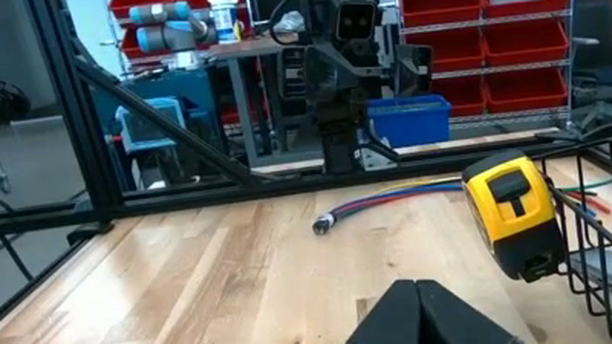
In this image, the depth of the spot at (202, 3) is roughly 243cm.
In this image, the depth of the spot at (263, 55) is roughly 241cm.
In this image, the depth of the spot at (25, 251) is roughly 74cm.
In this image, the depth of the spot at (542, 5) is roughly 302cm.
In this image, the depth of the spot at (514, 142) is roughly 74cm.
